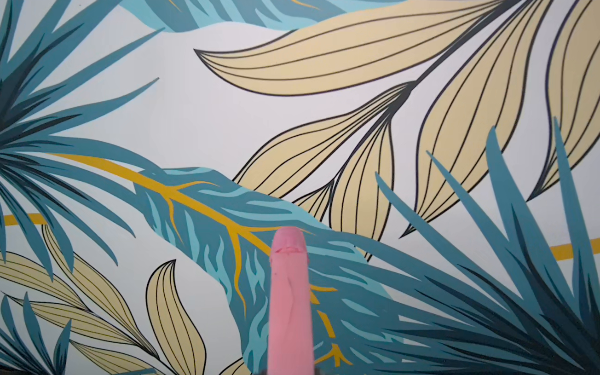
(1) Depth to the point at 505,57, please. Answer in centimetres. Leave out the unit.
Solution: 27.5
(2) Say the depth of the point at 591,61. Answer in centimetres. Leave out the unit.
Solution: 26.4
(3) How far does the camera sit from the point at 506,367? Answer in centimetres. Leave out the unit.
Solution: 35.2
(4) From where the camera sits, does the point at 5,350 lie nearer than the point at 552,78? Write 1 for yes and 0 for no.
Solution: 0
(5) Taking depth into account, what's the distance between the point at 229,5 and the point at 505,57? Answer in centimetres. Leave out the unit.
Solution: 24.7
